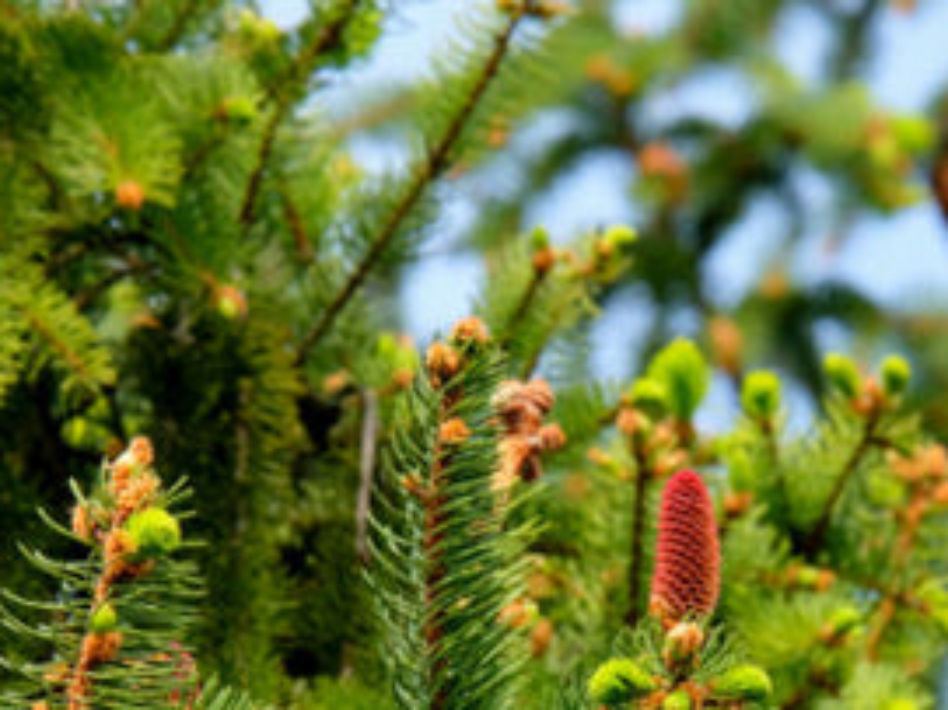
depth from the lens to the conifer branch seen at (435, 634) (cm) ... 70.1
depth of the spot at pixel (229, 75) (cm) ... 89.7
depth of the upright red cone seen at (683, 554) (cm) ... 68.4
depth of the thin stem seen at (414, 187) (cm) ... 92.6
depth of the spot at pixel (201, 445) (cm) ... 88.6
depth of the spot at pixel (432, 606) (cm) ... 70.0
